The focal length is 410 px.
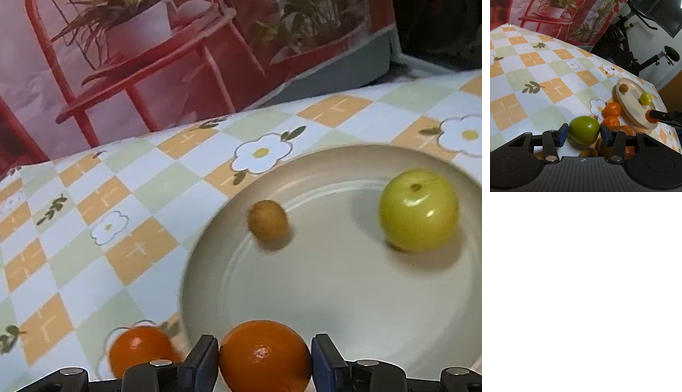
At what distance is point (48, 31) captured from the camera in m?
0.714

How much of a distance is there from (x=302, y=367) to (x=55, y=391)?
85 mm

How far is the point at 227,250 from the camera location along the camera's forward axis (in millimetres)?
277

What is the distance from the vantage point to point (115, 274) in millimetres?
326

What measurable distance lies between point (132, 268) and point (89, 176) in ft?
0.632

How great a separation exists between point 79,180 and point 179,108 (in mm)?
506

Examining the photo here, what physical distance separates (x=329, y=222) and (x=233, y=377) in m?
0.159

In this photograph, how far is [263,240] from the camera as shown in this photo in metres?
0.275

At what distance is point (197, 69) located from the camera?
920mm

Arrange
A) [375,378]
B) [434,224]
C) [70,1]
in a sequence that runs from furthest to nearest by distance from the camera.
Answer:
[70,1]
[434,224]
[375,378]

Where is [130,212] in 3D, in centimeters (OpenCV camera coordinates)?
(-10.5, 1.4, 38.0)

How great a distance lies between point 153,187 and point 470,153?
0.285m

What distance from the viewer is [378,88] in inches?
15.27

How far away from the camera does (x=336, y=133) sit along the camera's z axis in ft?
1.157

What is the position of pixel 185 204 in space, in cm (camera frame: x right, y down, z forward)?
(-4.8, 0.7, 35.6)

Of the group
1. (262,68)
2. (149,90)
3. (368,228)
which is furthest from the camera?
(262,68)

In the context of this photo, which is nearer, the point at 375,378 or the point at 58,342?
the point at 375,378

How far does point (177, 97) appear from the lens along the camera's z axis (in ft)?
3.035

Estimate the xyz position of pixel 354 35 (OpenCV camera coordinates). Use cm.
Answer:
(31.4, -46.7, 108.5)

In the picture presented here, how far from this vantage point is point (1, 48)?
2.213ft

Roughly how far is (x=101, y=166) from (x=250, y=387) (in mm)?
401

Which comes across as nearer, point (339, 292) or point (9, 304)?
point (339, 292)

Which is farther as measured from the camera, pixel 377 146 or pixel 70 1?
pixel 70 1
